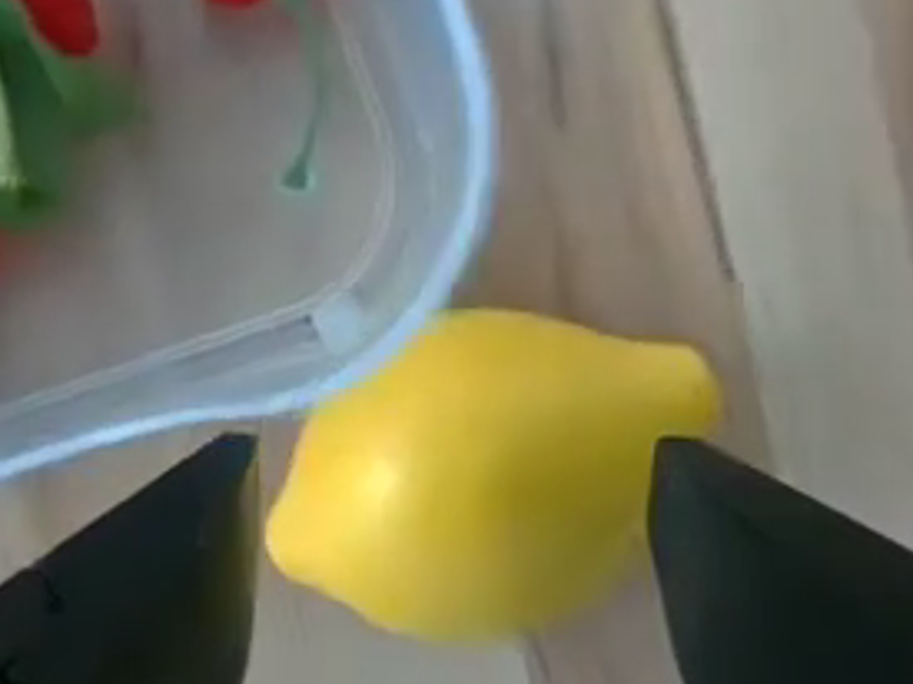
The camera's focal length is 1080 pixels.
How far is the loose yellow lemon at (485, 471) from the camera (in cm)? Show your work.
True size ~ 4.5 cm
Endpoints: (398, 633), (565, 324)
Apparent size = sqrt((565 - 398)**2 + (633 - 324)**2) = 351 px
Distance = focal length * true size / apparent size = 1080 * 4.5 / 351 = 13.8 cm
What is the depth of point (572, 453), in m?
0.134
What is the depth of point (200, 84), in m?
0.162
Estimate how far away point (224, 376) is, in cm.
16.3
